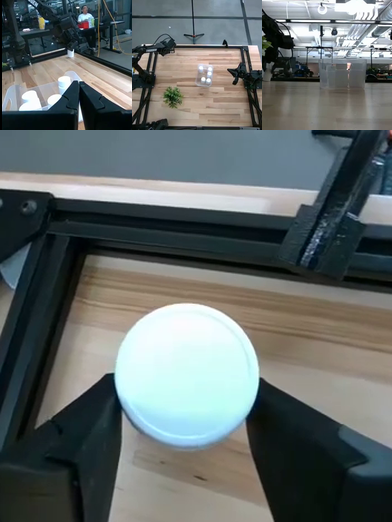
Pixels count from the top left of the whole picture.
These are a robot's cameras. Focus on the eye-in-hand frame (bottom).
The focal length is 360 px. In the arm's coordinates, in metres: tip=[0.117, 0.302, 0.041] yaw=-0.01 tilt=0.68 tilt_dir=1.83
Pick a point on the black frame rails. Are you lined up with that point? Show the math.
Black frame rails: pixel (20, 342)
Going straight down, the gripper lands at: (189, 396)
Error right in the image ≈ -0.083 m
Error up in the image ≈ 0.033 m
Image right, in the arm's axes = (cos(yaw), sin(yaw)) = (cos(-0.01), sin(-0.01)) = (1.000, -0.010)
Image up, in the arm's axes = (-sin(yaw), cos(yaw)) = (0.010, 1.000)
Move = error right × image right + error up × image up = -0.083 × (1.000, -0.010) + 0.033 × (0.010, 1.000) = (-0.083, 0.034) m
New position = tip + move = (0.117, 0.302) + (-0.083, 0.034) = (0.034, 0.336) m
Length of the move = √((-0.083)² + 0.034²) = 0.090 m
Lined up (within 0.02 m)? 0.090 ≥ 0.02, so no
